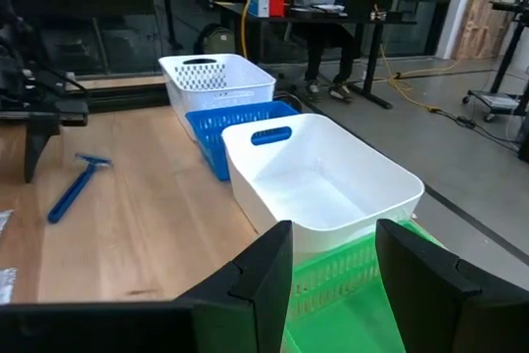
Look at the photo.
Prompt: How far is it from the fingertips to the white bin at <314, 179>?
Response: 32.0 centimeters

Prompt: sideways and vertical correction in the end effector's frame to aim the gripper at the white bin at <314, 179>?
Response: 0.3 centimeters left and 9.9 centimeters down

